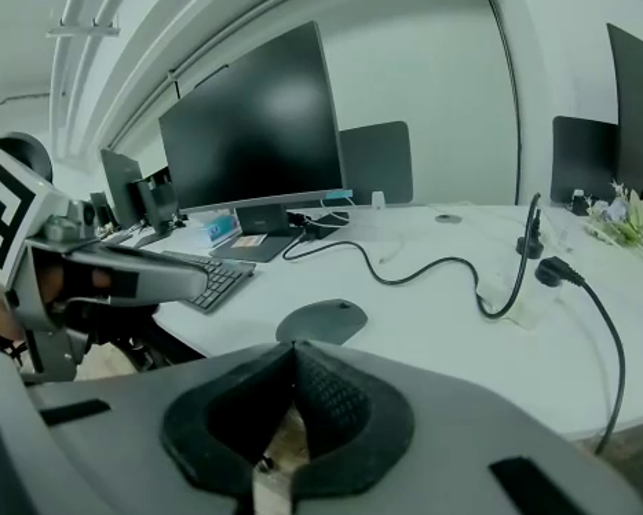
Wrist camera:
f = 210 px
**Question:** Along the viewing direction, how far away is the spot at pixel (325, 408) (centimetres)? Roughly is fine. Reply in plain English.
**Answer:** The spot at pixel (325, 408) sits 8cm from the camera.

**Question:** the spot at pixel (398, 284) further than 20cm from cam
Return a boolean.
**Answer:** True

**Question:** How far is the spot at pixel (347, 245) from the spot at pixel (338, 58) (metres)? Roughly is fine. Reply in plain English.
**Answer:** The direct distance between the spot at pixel (347, 245) and the spot at pixel (338, 58) works out to 0.81m.

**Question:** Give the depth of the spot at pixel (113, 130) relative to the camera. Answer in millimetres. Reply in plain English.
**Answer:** The distance from the camera to the spot at pixel (113, 130) is 1308mm.

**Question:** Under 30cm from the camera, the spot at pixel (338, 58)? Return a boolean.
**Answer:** False

